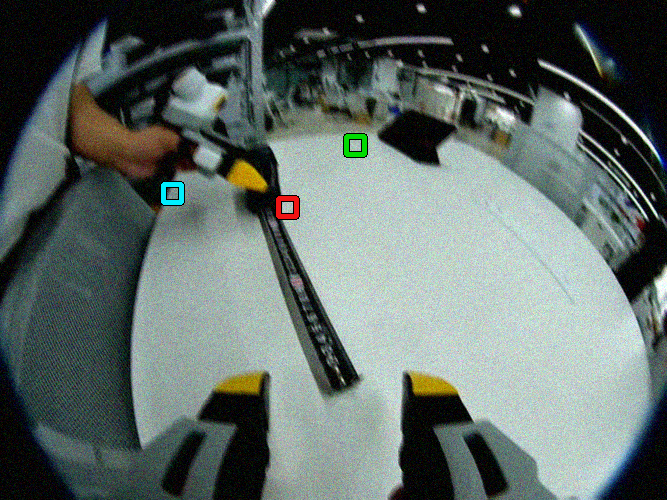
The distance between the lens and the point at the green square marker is 0.504 metres.
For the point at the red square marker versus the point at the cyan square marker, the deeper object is the point at the cyan square marker.
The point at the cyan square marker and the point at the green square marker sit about 0.448 metres from each other.
